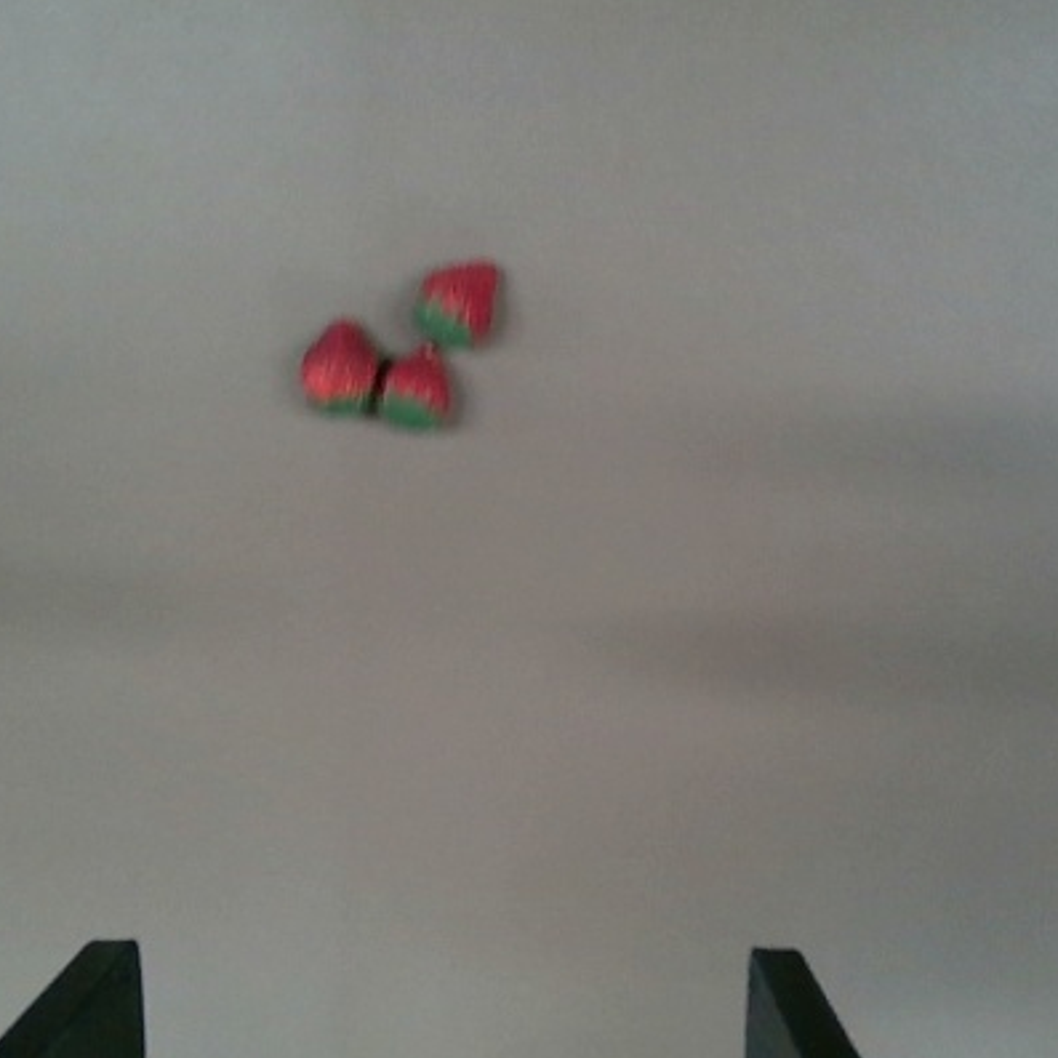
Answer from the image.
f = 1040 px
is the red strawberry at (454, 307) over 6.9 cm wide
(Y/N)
N
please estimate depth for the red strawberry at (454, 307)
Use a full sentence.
The distance between the lens and the red strawberry at (454, 307) is 41.4 cm.
